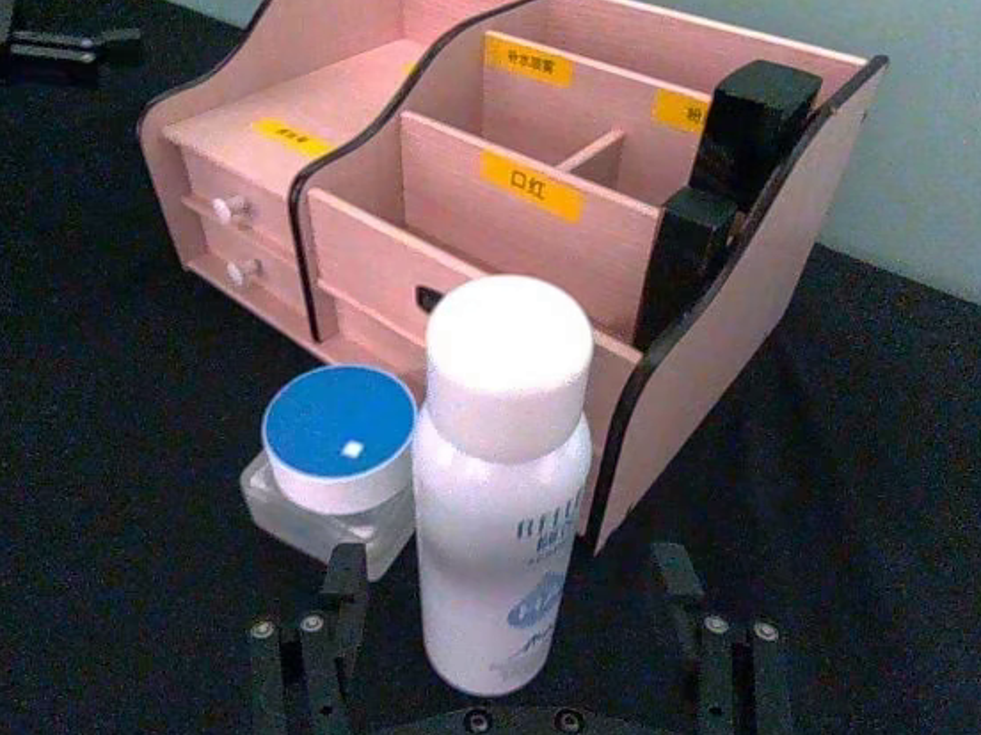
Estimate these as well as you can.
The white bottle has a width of 0.04 m.
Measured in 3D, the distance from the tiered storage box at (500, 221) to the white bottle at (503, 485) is 0.17 m.
